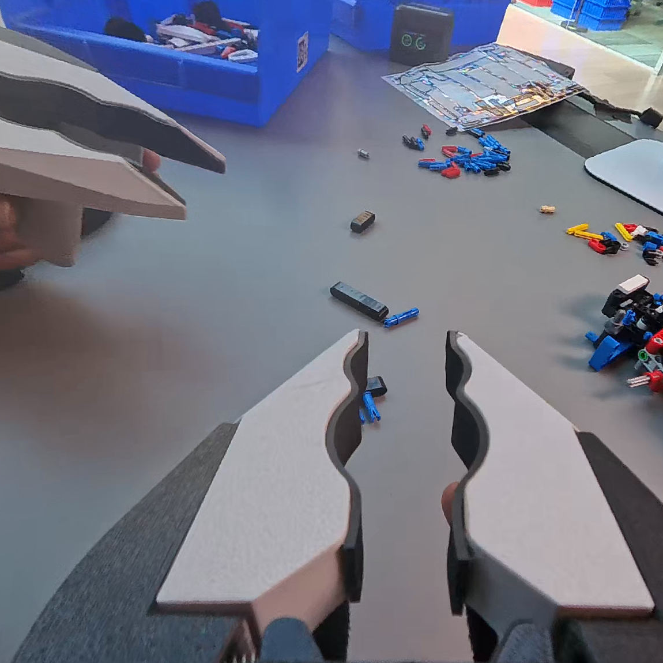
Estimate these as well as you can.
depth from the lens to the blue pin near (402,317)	0.279 m.
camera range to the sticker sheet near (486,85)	0.559 m.
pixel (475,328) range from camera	0.282 m.
